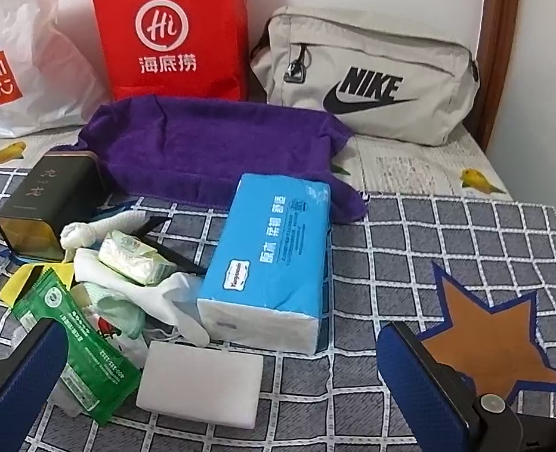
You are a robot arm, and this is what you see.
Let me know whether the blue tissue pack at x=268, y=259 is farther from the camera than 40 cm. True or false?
False
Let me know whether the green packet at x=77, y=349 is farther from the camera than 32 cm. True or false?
False
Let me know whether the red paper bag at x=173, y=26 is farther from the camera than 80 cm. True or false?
False
